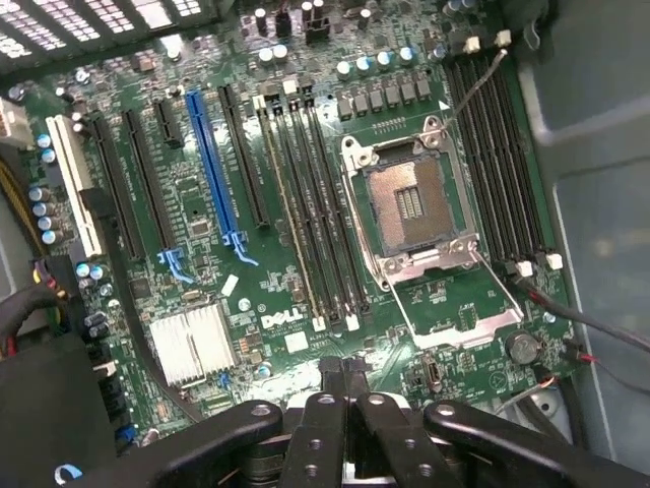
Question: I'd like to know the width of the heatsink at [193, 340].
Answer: My estimate is 0.045 metres.

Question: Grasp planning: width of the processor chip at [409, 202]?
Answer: 0.048 metres wide.

